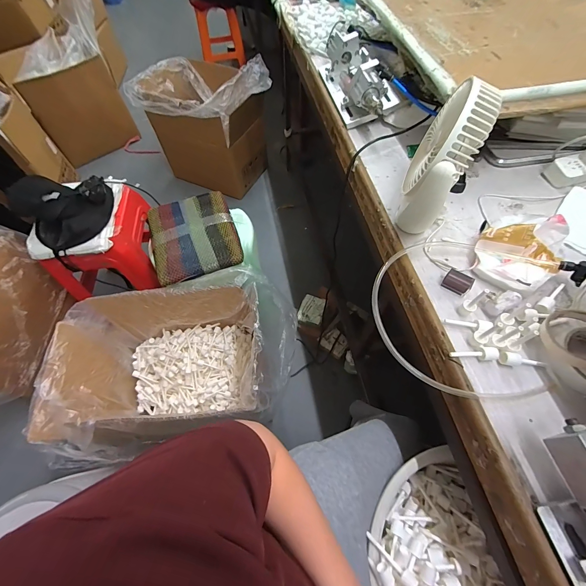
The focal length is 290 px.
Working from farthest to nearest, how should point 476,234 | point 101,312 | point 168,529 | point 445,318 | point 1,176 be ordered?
point 1,176, point 101,312, point 476,234, point 445,318, point 168,529

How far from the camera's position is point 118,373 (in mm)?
843

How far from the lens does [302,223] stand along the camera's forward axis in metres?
1.50

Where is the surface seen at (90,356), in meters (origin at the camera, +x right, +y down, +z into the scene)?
(-0.550, 0.173, 0.778)

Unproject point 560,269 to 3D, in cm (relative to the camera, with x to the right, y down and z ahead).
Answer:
(43.4, -3.7, 46.4)

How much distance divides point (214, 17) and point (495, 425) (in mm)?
2896

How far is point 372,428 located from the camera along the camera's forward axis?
567 millimetres

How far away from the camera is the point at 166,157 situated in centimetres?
160.9

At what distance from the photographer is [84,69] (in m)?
1.51

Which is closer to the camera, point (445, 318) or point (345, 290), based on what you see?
point (445, 318)

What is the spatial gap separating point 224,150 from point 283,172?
443 millimetres

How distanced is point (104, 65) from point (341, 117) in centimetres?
162.6

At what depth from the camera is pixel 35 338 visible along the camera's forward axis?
0.98 meters

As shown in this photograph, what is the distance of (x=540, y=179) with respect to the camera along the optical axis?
59.7cm

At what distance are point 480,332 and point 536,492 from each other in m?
0.19

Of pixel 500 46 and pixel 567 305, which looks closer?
pixel 567 305

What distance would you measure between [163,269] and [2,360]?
0.63 m

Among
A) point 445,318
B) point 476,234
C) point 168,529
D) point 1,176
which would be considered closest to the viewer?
point 168,529

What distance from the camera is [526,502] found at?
324 mm

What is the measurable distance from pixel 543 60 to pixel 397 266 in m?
0.57

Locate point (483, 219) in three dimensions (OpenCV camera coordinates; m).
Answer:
(0.361, -0.139, 0.543)

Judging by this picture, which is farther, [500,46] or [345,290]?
[345,290]

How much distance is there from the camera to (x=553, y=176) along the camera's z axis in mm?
592
